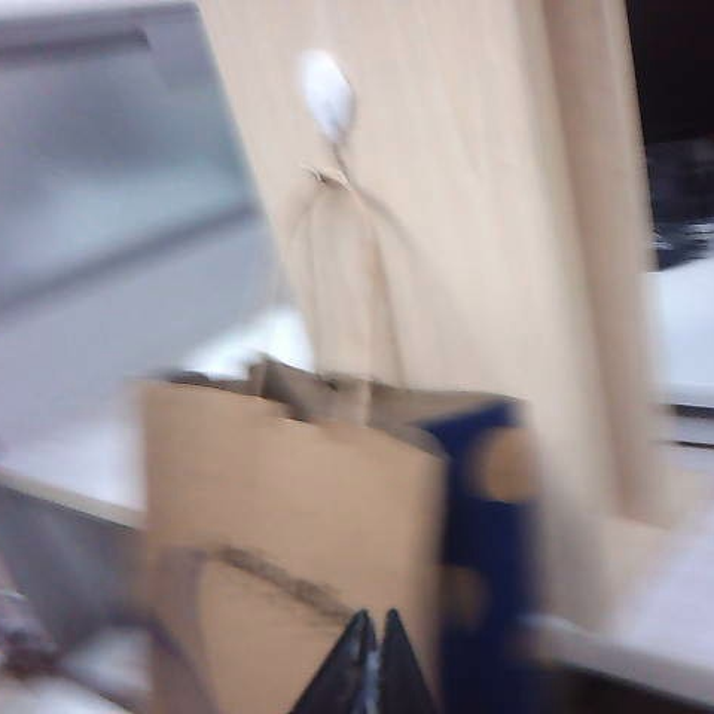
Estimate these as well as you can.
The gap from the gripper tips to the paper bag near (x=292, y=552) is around 0.222 m.
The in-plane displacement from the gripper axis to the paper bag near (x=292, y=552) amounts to 0.061 m to the left and 0.153 m down.
